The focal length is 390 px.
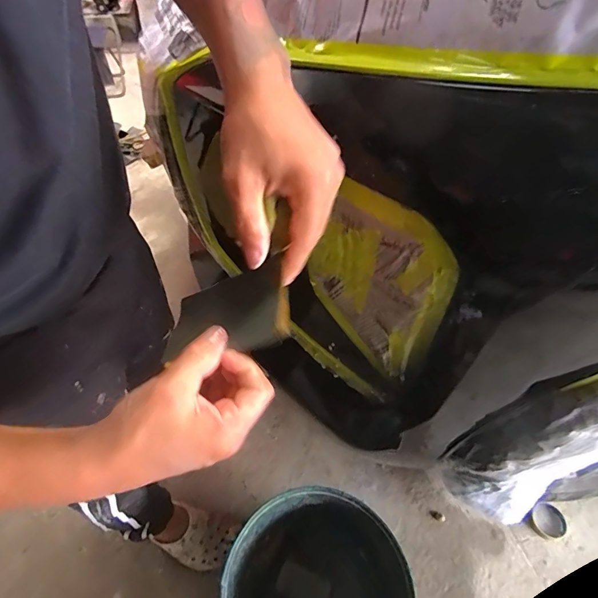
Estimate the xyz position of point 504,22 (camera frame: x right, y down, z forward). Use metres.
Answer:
(0.151, -0.204, 0.288)

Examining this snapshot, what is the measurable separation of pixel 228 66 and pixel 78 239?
0.580 feet

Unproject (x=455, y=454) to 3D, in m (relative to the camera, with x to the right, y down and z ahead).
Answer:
(0.219, 0.217, 0.550)

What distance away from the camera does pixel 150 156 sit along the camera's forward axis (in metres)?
0.59

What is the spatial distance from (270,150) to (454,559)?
1043mm

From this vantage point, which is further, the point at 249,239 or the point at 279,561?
the point at 279,561

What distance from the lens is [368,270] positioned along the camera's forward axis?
0.39 metres

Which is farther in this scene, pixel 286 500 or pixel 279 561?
pixel 279 561

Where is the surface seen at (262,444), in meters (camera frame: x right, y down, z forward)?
(-0.100, 0.400, 1.079)

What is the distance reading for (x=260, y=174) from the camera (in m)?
0.26

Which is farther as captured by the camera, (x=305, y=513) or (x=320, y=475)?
(x=320, y=475)

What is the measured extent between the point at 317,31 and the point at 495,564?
1.12m

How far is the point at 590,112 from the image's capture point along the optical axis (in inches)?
11.22

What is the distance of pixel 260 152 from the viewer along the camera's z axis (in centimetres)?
25.2

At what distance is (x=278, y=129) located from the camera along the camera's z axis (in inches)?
9.85

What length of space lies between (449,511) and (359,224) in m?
0.91

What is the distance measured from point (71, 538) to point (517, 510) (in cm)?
100.6

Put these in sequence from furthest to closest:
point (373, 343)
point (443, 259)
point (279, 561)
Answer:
point (279, 561) → point (373, 343) → point (443, 259)

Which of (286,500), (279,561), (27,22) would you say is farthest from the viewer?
(279,561)

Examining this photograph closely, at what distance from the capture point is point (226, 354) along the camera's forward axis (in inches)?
11.18

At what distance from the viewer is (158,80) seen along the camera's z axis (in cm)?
48.2

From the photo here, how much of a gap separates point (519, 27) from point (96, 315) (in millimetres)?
456

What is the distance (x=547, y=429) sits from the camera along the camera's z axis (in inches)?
16.78
